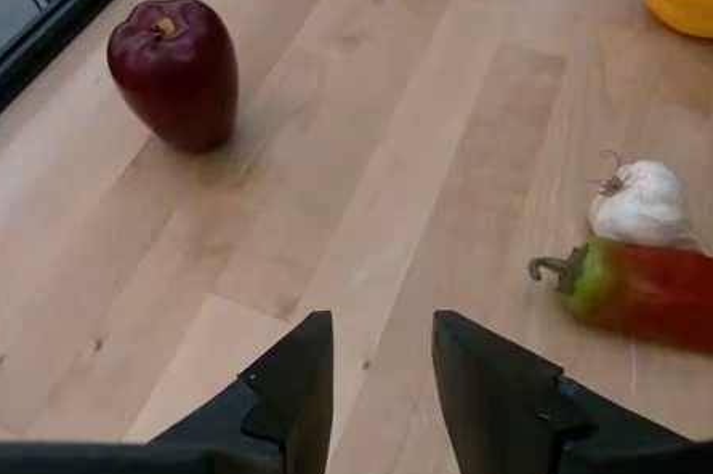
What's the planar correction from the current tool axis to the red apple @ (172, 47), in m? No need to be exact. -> 0.09m to the left / 0.06m up
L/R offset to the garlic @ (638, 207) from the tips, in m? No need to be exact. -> 0.14m to the right
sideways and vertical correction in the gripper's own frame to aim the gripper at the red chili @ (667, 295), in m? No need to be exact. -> 0.14m to the right / 0.04m down
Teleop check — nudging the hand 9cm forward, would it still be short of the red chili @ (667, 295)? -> yes
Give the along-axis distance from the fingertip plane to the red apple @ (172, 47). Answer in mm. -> 190mm
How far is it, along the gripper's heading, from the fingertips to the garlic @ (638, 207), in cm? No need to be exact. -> 15cm
